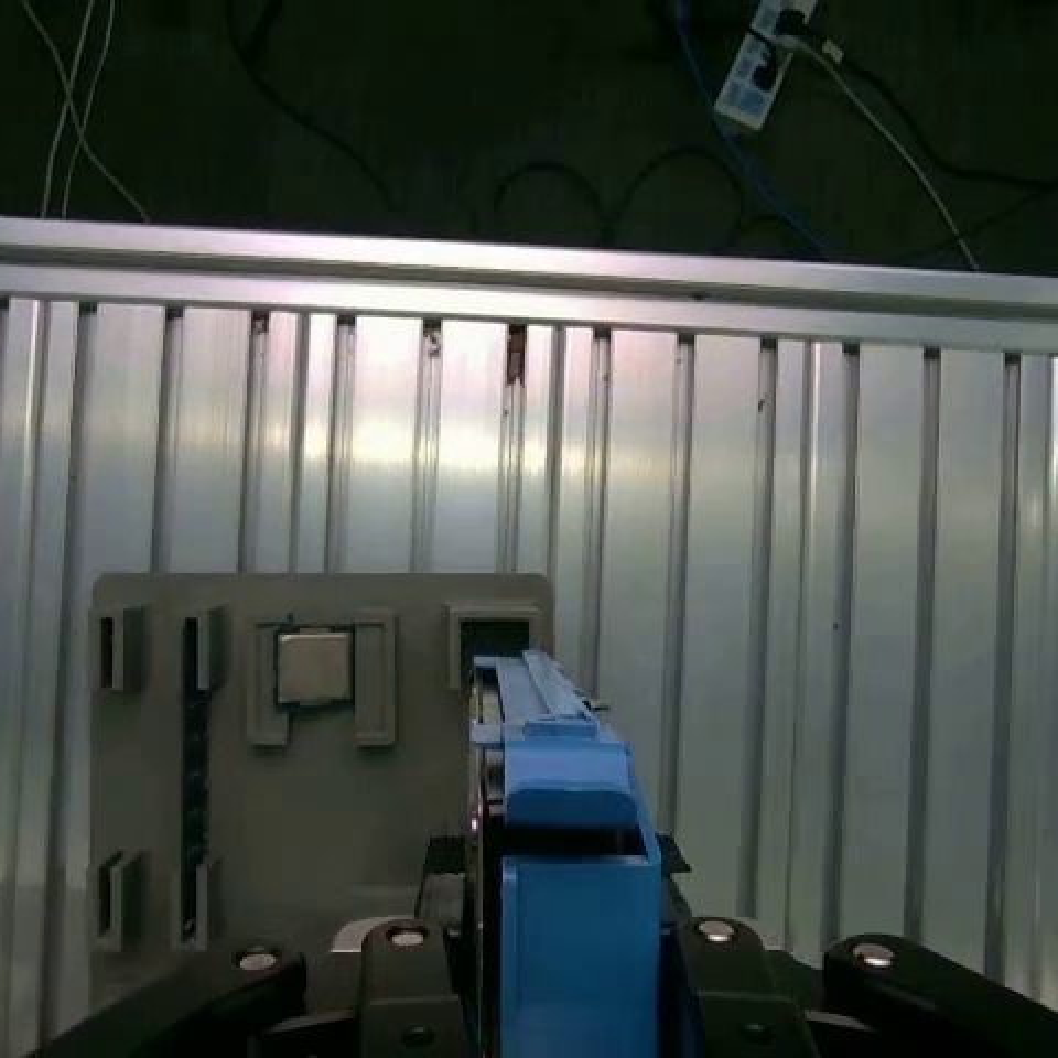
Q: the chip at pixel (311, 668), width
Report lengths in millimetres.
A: 33 mm
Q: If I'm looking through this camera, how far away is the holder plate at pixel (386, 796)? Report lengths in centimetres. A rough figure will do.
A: 39 cm
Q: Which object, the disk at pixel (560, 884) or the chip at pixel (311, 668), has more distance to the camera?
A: The chip
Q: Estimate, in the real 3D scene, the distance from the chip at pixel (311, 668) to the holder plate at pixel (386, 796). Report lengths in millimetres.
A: 67 mm
